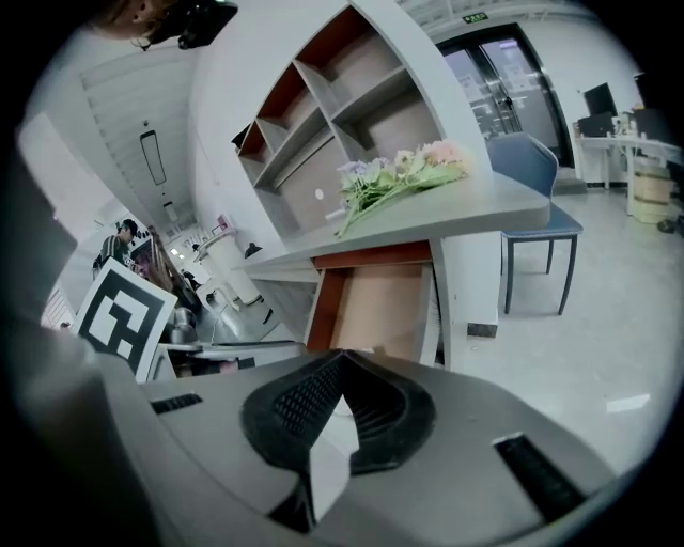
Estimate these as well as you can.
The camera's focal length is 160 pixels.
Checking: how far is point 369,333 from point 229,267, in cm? 164.6 cm
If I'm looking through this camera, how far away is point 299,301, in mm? 942 mm
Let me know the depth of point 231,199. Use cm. 133.0 cm
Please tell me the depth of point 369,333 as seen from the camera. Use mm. 248 mm
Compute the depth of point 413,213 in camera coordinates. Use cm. 13.0 cm
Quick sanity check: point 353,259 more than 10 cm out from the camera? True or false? True
